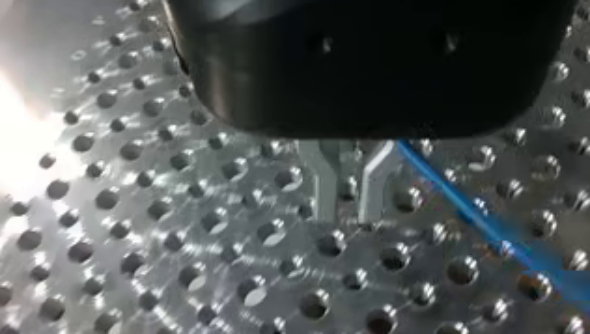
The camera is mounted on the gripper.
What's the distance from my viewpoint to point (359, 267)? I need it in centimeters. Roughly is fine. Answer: 17
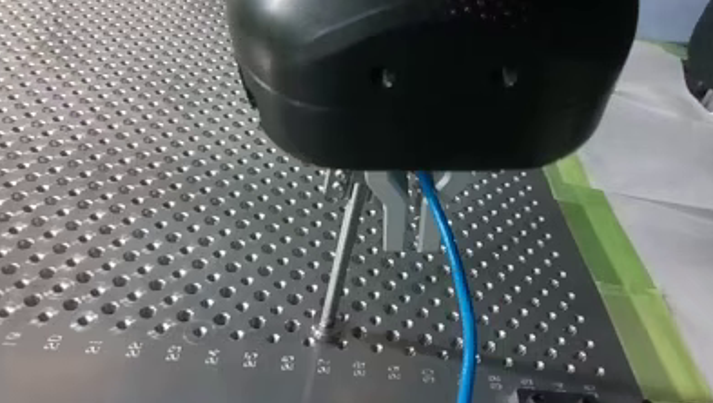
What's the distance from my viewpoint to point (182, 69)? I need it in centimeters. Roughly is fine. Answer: 52
